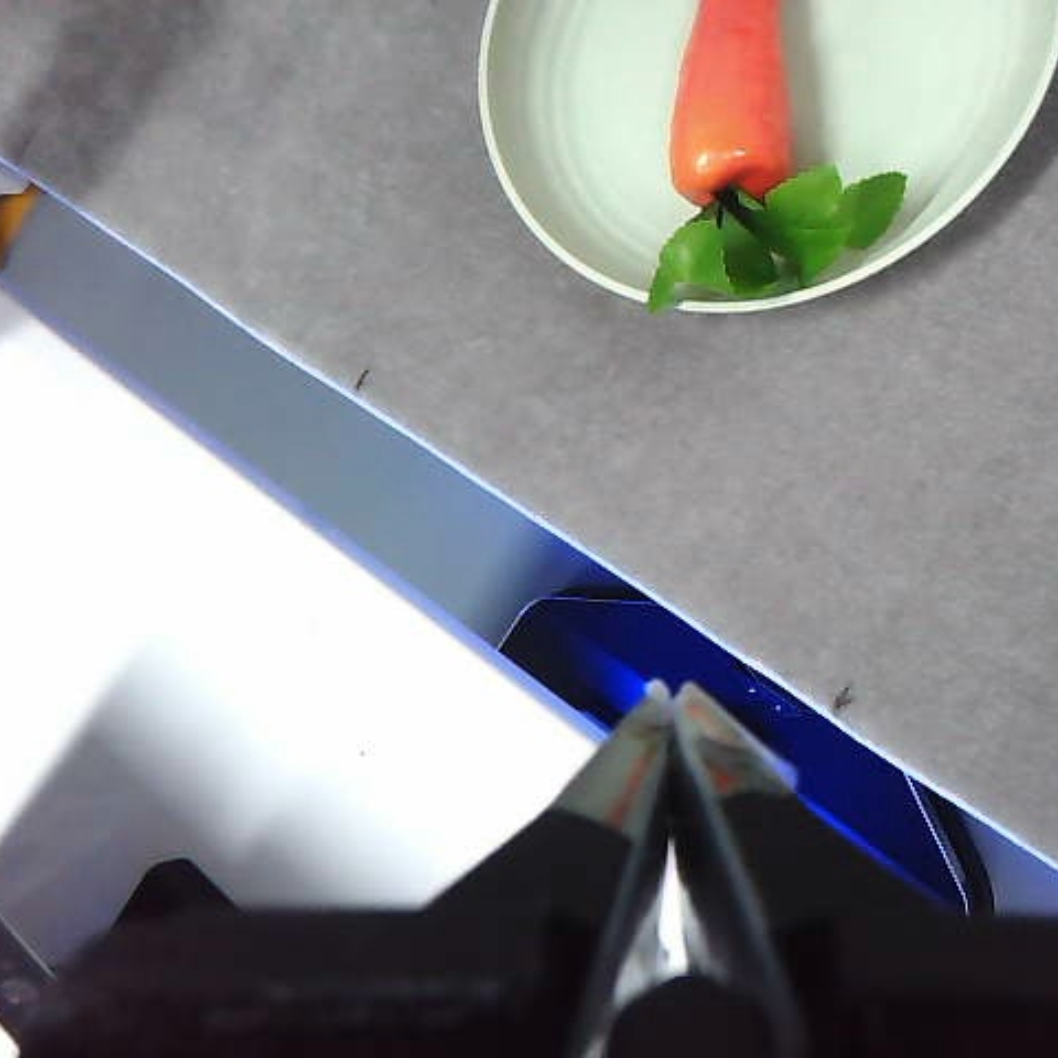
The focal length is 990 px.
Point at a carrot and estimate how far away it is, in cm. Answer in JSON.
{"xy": [732, 93], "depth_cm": 31.5}
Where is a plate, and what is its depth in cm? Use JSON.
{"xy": [929, 89], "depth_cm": 33.4}
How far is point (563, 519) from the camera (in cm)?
35.2
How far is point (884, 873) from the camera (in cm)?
8.6
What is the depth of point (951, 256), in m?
0.33
